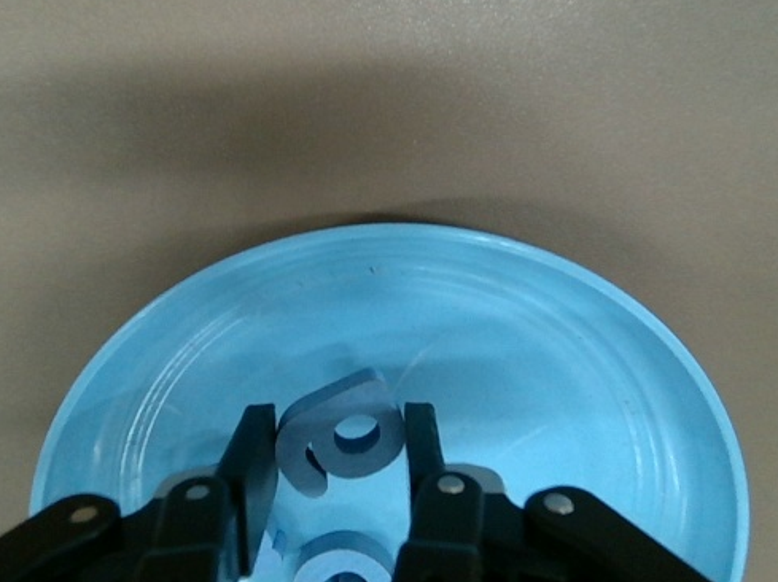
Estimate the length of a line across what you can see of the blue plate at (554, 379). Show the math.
Real size ≈ 16.2 cm
Edge pixels: (98, 353), (729, 424)
Size in pixels = √((729 - 98)² + (424 - 353)²) = 635 px
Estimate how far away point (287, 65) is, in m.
0.159
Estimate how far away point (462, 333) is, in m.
0.174
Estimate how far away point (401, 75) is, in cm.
16.0
